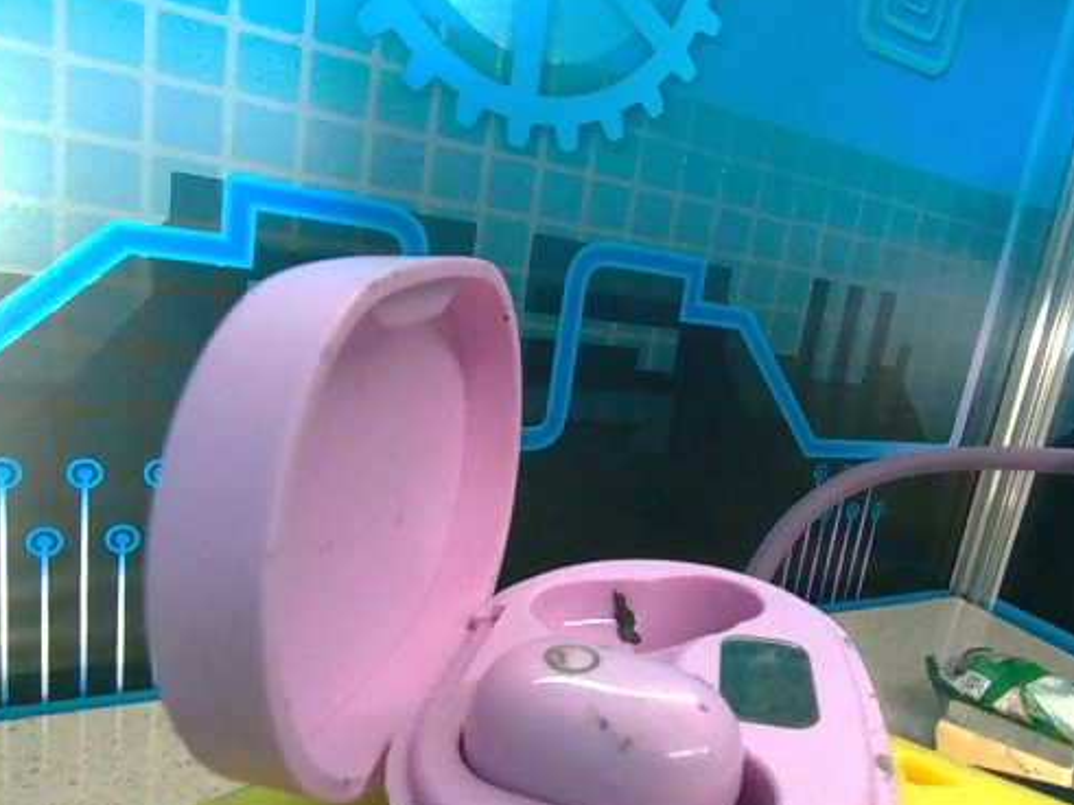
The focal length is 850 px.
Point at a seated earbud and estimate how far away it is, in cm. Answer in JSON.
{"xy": [606, 733], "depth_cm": 5.8}
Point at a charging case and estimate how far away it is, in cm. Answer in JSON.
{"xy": [331, 622], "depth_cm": 6.9}
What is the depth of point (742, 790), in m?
0.06
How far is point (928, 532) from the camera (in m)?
0.91
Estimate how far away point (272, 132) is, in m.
0.47
